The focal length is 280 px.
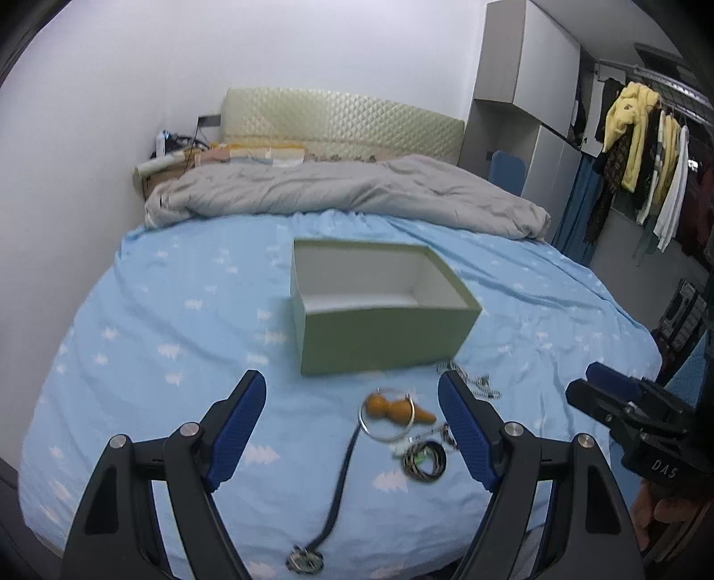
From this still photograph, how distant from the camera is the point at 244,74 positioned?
4.187ft

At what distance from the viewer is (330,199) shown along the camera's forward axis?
806 mm

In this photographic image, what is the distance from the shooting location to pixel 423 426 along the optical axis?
30.3 centimetres

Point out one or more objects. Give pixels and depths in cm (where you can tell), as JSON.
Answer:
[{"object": "silver chain", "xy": [474, 382]}, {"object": "pendant", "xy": [337, 482], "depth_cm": 23.6}, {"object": "green open box", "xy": [383, 333], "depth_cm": 33.0}, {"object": "silver ring", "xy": [394, 409]}, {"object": "padded headboard", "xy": [343, 122], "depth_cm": 158.0}, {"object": "grey duvet", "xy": [348, 189], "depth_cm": 82.3}]

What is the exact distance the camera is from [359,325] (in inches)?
12.25

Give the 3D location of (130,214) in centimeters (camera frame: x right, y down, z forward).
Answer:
(-122.0, -47.2, 110.7)

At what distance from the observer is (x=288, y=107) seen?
4.733 ft

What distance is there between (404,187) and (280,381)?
0.988m

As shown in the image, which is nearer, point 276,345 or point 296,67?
point 276,345

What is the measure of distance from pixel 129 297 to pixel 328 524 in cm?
49.1

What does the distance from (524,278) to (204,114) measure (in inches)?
80.59

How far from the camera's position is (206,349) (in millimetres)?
348

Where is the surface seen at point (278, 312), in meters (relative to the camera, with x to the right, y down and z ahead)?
(-0.117, 0.022, 0.438)

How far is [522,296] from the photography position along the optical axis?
59.3 cm

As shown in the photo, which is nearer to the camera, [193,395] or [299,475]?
[299,475]

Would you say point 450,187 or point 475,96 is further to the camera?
point 475,96

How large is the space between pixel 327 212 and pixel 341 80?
141.5 cm

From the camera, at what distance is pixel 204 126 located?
56.07 inches
